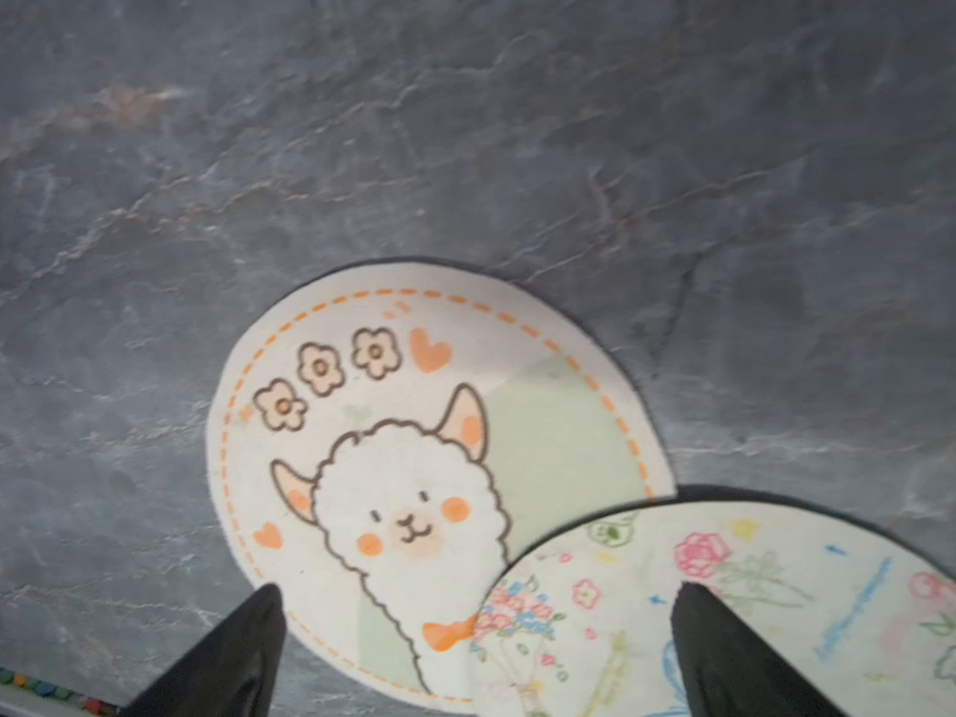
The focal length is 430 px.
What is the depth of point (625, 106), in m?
0.111
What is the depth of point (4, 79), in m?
0.147
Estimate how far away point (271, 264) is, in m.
0.146
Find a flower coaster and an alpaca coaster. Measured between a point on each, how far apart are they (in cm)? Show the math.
Flower coaster: pixel (895, 643), depth ≈ 13.7 cm
Alpaca coaster: pixel (425, 421), depth ≈ 15.1 cm
Gap in the image plane ≈ 16.5 cm
Depth gap = 15.1 - 13.7 = 1.4 cm
Straight-line distance = sqrt(gap in the image plane^2 + depth gap^2) = sqrt(16.5^2 + 1.4^2) = 16.6 cm
